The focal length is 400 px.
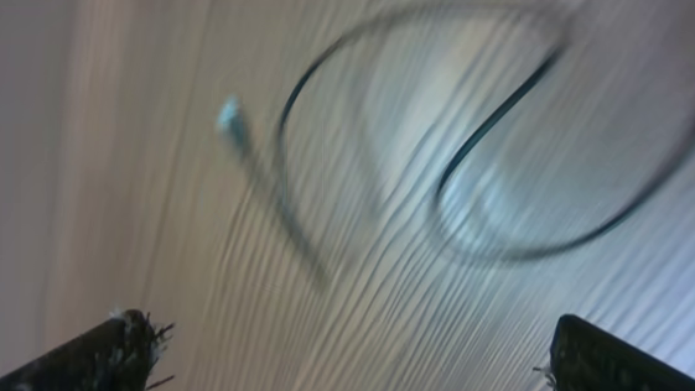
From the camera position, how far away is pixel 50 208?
1.668ft

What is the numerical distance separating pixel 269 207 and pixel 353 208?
0.084 m

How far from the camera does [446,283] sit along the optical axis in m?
0.311

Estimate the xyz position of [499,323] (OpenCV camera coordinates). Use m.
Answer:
(0.114, 0.096, 0.299)

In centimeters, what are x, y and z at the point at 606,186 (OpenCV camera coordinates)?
(16.5, -0.6, 25.0)

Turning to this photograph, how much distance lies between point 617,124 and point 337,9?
0.208 m

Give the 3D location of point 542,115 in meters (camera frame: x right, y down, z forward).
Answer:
(0.127, -0.052, 0.257)

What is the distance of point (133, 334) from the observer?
0.090 metres

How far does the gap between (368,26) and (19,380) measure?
0.933ft

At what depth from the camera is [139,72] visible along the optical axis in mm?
401

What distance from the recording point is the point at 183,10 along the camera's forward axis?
36.1cm

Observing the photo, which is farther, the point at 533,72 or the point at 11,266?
the point at 11,266

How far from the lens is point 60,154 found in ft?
1.585

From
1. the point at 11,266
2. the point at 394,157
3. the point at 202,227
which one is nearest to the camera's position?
the point at 394,157

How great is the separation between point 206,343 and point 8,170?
28.7cm

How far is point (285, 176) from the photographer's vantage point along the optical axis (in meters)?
0.353

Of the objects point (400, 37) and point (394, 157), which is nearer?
point (400, 37)

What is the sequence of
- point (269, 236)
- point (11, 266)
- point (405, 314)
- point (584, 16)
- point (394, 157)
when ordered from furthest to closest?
point (11, 266)
point (269, 236)
point (405, 314)
point (394, 157)
point (584, 16)

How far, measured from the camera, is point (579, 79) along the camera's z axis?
244mm

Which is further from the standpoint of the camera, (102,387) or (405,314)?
(405,314)

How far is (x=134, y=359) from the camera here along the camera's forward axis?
0.091 metres

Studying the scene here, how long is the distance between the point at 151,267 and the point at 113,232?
0.067m

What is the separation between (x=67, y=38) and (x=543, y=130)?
18.69 inches
